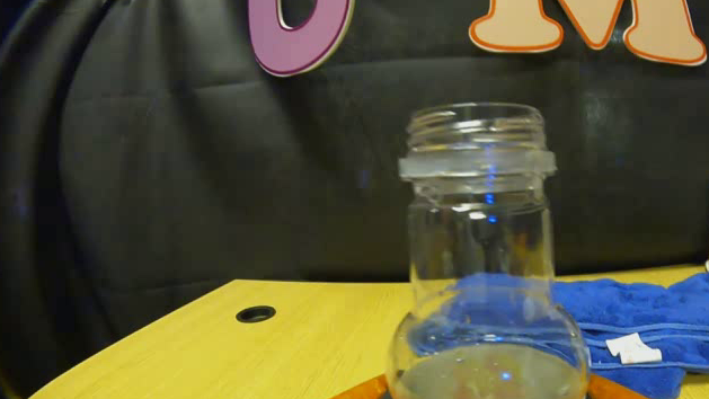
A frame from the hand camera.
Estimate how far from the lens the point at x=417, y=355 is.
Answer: ~0.091 m
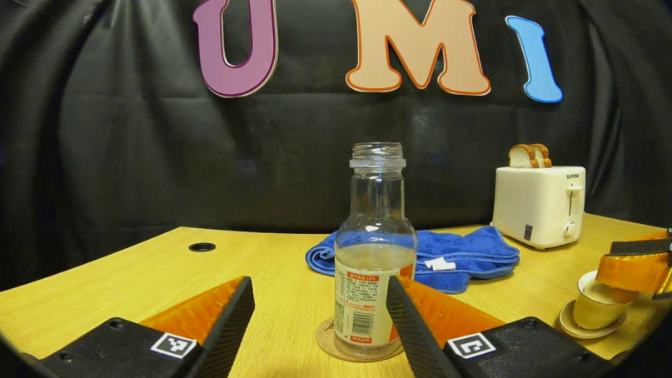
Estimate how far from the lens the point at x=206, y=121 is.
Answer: ~0.529 m
